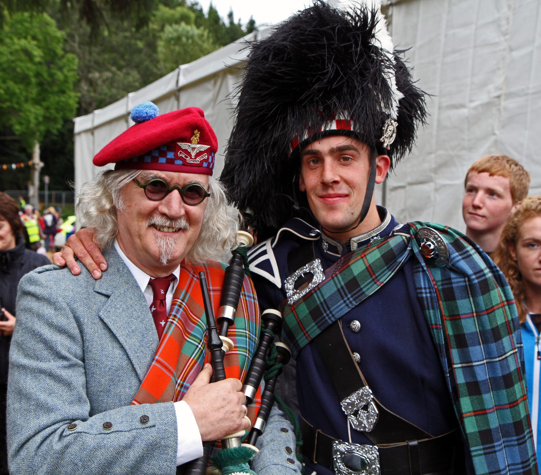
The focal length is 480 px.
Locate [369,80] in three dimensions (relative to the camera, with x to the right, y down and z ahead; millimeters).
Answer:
(448, -708, 2172)

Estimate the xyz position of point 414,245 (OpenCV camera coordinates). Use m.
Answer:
(0.61, 0.03, 2.02)

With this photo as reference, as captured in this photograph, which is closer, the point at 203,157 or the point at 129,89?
the point at 203,157

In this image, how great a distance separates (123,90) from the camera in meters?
33.2

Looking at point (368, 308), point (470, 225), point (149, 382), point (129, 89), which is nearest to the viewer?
point (149, 382)

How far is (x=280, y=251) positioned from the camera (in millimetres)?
2377

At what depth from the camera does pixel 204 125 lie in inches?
79.2

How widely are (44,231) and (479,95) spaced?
14088mm

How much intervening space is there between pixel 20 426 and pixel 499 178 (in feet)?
8.53

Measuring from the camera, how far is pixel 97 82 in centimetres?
3384

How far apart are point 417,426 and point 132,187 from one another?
1490 mm

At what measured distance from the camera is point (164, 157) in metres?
1.92

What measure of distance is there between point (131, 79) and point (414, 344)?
114 feet

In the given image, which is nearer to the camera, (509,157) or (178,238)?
(178,238)

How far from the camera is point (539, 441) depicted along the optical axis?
6.92 feet

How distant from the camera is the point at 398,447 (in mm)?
1898

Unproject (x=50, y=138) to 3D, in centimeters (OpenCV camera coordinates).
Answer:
(-1651, -738, 3606)

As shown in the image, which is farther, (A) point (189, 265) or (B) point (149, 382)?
(A) point (189, 265)

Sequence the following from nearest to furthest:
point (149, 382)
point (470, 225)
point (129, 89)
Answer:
point (149, 382)
point (470, 225)
point (129, 89)

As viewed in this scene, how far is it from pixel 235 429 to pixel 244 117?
57.8 inches

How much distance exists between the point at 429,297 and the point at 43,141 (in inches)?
1531

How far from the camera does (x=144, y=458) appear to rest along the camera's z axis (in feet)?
5.11

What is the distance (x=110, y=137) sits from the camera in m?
7.30
